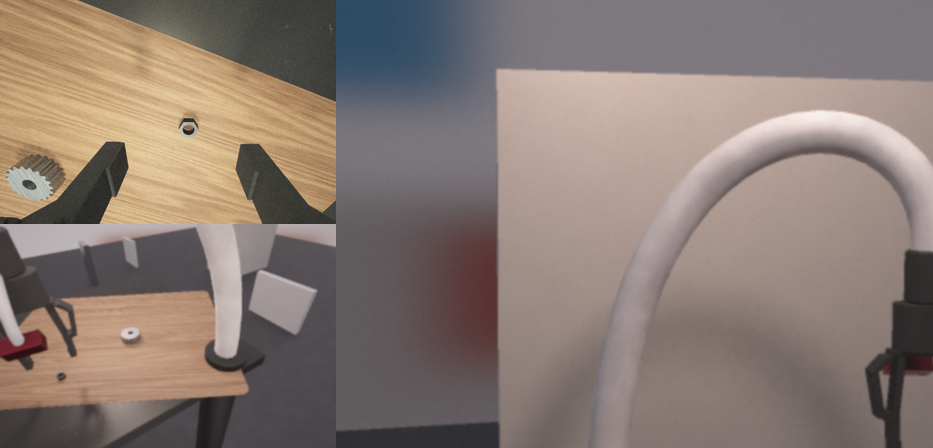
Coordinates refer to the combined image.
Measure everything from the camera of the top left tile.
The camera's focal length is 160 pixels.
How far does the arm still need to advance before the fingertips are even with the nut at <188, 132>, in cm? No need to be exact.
6 cm
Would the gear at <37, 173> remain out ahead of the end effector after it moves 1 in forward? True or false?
true
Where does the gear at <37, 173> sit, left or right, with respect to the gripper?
left
